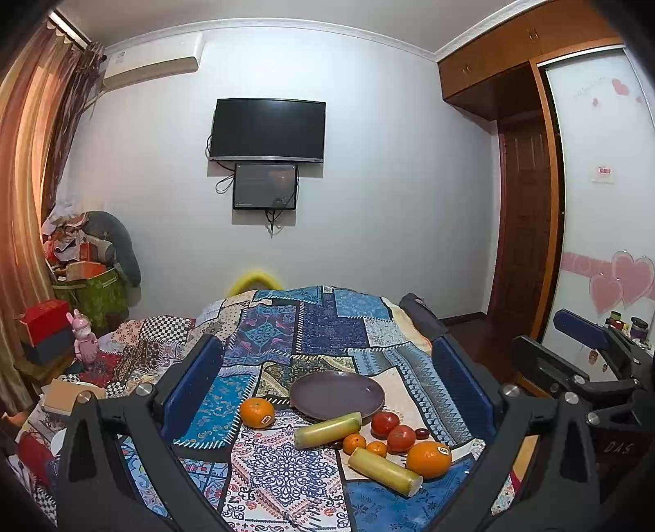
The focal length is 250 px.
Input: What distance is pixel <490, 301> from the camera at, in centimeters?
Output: ~210.1 cm
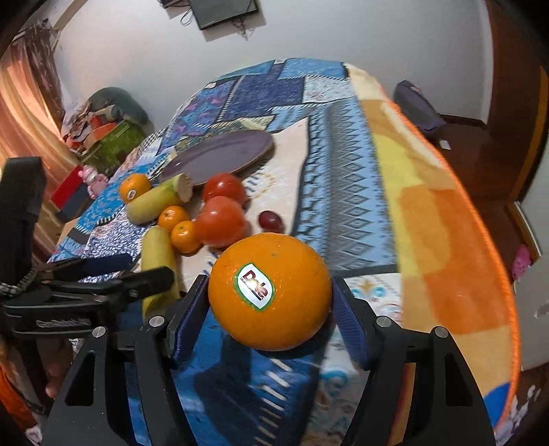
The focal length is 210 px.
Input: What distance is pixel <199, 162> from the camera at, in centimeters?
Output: ~34.8 cm
